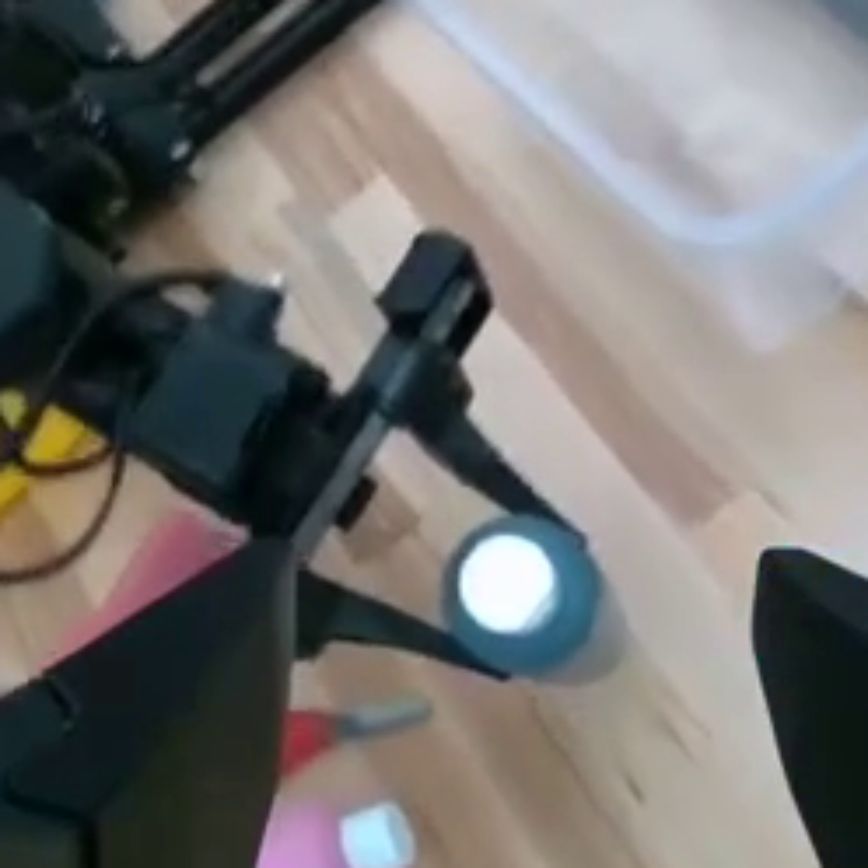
(1) To end up at the white cap at (509, 582), should the bottle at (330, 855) be nudged left or right?
Solution: right
(2) Toward the white cap at (509, 582), does the bottle need to move up or down in the image?
Solution: up
(3) In terms of width, is the white cap at (509, 582) smaller than 20mm?
Solution: No.
